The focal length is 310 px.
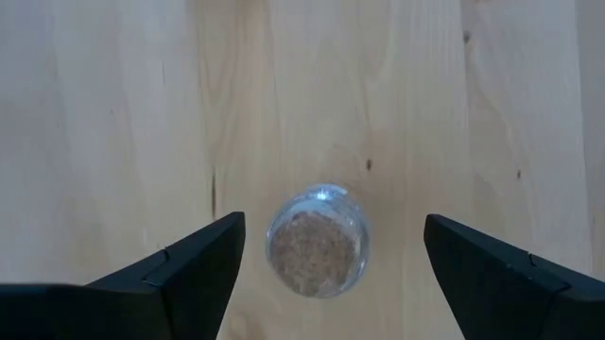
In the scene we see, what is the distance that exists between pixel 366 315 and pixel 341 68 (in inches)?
5.12

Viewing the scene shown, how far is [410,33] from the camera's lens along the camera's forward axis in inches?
5.89

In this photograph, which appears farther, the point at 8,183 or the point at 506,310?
the point at 8,183

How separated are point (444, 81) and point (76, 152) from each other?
0.717ft

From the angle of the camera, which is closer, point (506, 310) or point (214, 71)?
point (506, 310)

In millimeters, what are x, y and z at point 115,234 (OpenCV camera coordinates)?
(-117, 38, 188)

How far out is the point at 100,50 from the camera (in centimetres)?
18.4

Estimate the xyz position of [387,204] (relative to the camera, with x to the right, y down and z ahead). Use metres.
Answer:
(0.042, 0.016, 0.156)

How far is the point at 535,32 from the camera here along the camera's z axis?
0.140 metres

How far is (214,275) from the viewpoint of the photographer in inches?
3.17

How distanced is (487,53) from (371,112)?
2.37 inches

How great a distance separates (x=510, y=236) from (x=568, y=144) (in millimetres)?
50

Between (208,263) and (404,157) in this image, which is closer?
(208,263)

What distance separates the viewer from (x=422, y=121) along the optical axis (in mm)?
151

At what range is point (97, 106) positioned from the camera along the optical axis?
0.609 feet

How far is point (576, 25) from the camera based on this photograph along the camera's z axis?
137 millimetres

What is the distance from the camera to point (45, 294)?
0.035m
